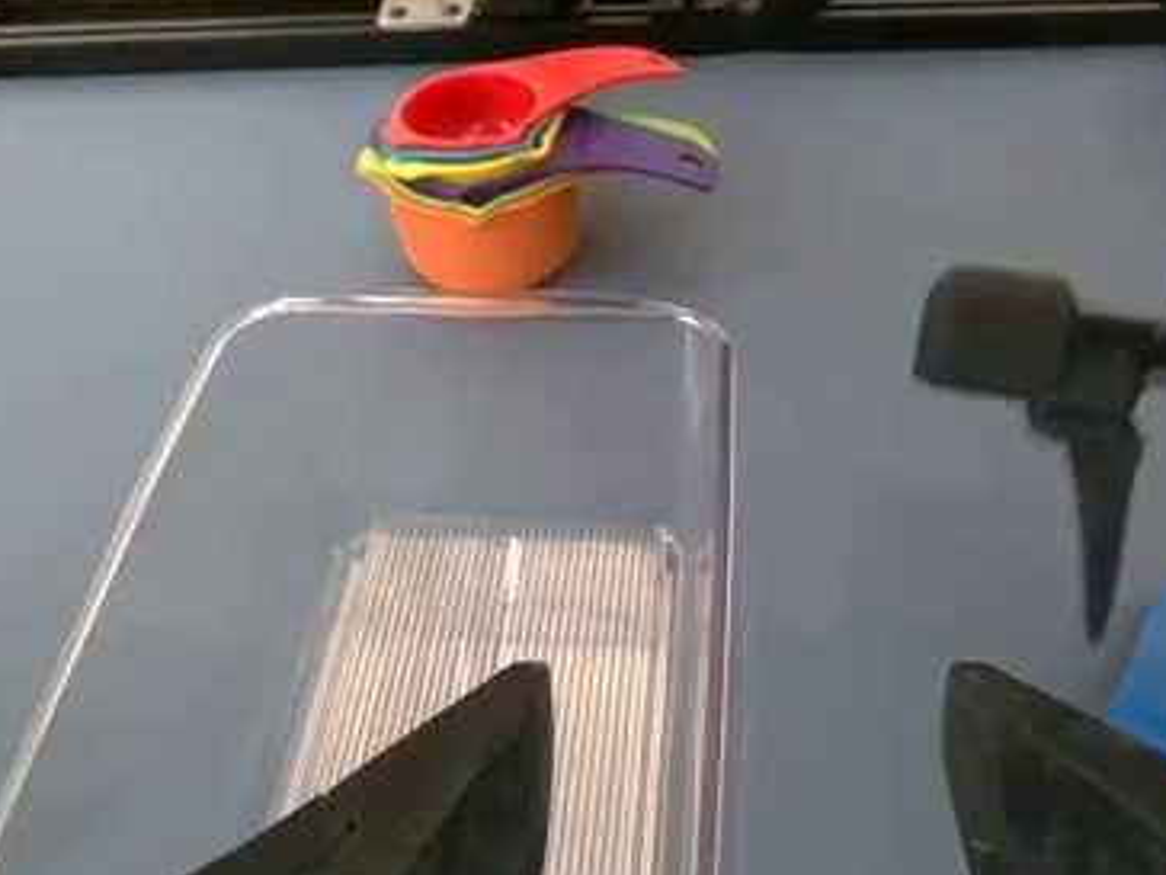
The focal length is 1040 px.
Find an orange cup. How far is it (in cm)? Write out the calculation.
Location: (501, 248)
Opposite edges: (402, 238), (579, 234)
Apparent span = √((579 - 402)² + (238 - 234)²) = 177 px
Actual span ≈ 7.3 cm
Depth = focal length × actual span / apparent span = 1040 × 7.3 / 177 = 42.9 cm
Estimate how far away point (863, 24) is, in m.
0.552
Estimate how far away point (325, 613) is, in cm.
35.8
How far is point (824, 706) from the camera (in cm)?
33.3
